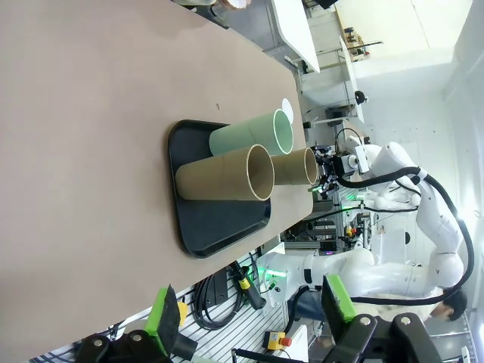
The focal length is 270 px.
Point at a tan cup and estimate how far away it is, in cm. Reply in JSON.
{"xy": [239, 174], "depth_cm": 38.7}
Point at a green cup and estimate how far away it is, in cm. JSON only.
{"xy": [269, 130], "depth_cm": 47.7}
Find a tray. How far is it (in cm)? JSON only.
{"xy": [210, 226], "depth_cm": 54.8}
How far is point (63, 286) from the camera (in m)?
0.285
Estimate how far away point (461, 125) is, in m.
3.147
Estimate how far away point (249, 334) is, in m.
0.892
